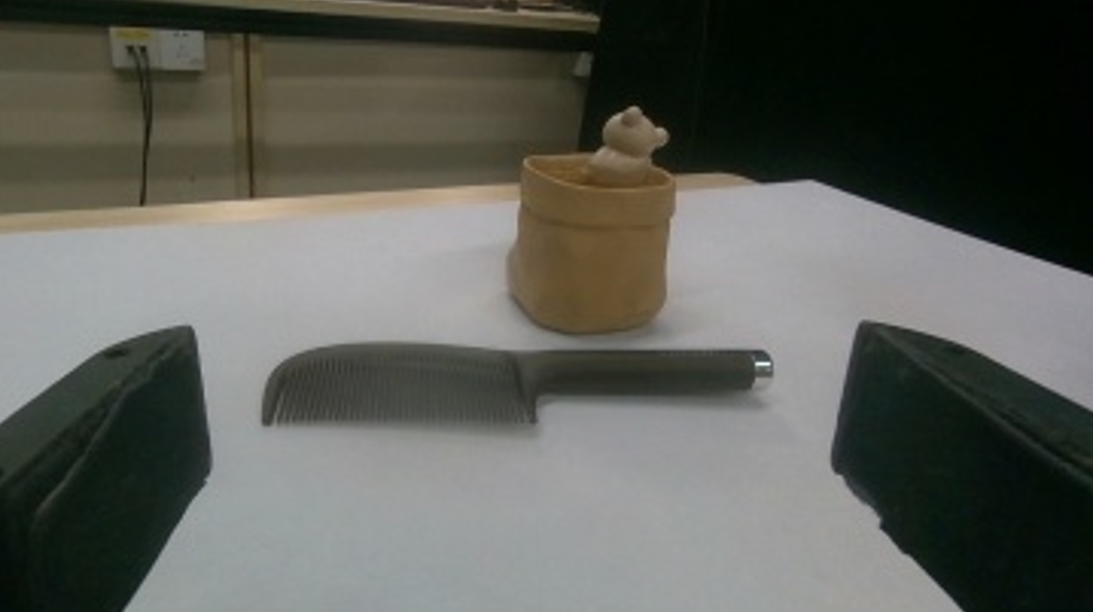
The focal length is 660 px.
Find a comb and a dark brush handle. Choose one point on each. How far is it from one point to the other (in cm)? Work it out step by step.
Comb: pixel (357, 382), depth ≈ 27.1 cm
Dark brush handle: pixel (558, 372), depth ≈ 28.3 cm
Difference in the image plane ≈ 8.4 cm
Depth difference = 28.3 - 27.1 = 1.2 cm
Distance = sqrt(difference in the image plane^2 + depth difference^2) = sqrt(8.4^2 + 1.2^2) = 8.5 cm
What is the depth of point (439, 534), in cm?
21.1
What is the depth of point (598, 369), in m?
0.29
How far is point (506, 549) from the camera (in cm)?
20.8
